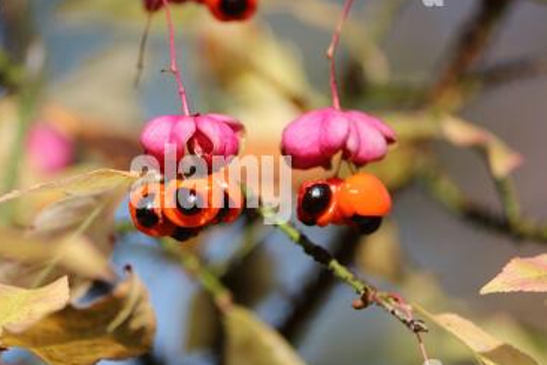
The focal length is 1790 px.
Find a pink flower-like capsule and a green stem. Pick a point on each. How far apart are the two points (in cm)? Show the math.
Pink flower-like capsule: at (335, 138), depth ≈ 20.6 cm
Green stem: at (348, 275), depth ≈ 20.2 cm
Offset across the image ≈ 1.6 cm
Depth offset = 20.6 - 20.2 = 0.4 cm
Distance = √(offset across the image² + depth offset²) = √(1.6² + 0.4²) = 1.6 cm
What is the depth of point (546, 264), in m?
0.202
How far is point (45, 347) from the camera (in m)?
0.206
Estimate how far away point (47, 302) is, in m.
0.197
